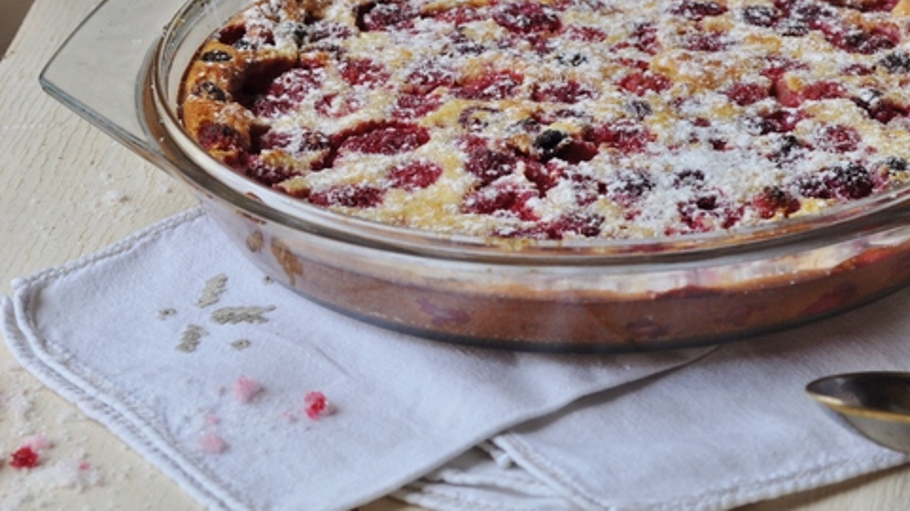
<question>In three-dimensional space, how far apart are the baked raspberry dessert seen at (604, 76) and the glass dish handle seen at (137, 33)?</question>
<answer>About 5.5 inches, straight-line.</answer>
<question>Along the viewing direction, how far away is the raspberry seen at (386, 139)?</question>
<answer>24.1 inches from the camera.</answer>
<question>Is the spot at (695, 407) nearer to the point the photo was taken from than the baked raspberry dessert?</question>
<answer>Yes.</answer>
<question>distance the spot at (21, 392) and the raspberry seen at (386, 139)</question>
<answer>Around 4.9 inches, point to point.</answer>
